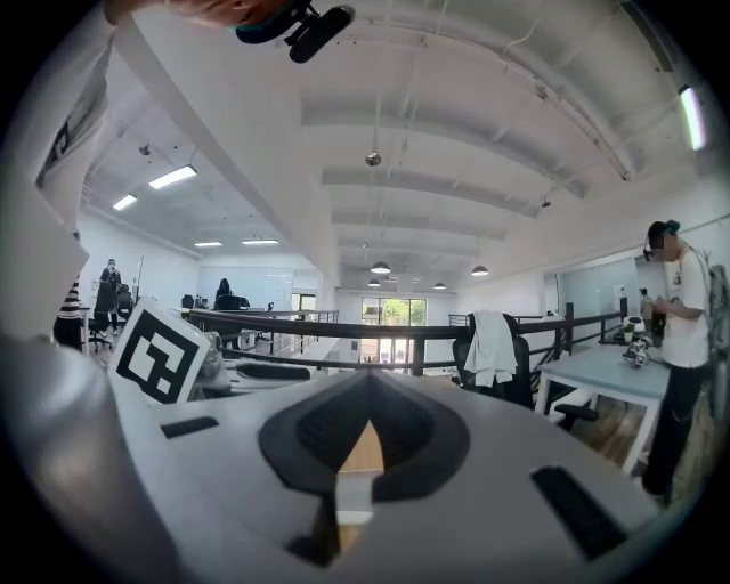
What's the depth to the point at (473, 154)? About 2.11m.
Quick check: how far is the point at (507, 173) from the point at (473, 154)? About 0.85m.
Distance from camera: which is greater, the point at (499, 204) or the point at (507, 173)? The point at (499, 204).
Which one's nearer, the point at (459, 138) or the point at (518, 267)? The point at (459, 138).
